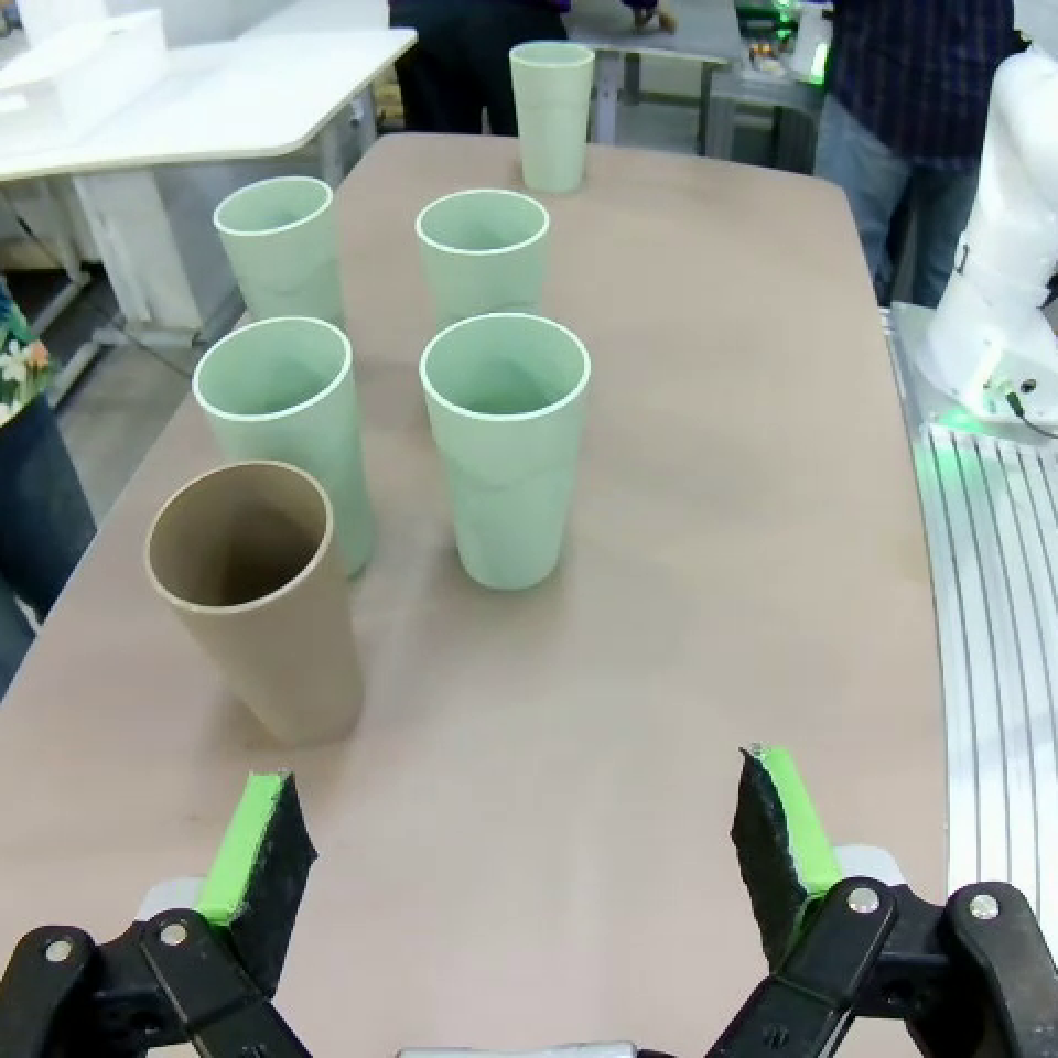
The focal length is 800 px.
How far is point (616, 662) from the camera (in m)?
0.475
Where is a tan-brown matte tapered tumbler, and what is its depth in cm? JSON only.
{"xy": [243, 549], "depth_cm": 40.9}
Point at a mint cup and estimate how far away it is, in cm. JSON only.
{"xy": [263, 241], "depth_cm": 52.3}
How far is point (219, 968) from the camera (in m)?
0.084
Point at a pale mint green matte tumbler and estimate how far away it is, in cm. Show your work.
Pixel: (503, 375)
Edge pixels: (439, 451), (578, 451)
Size in the image = 578 − 439 = 139 px
Real size ≈ 7.3 cm
Depth = focal length × real size ÷ size in the image = 800 × 7.3 ÷ 139 = 42.0 cm
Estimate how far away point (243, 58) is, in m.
1.350
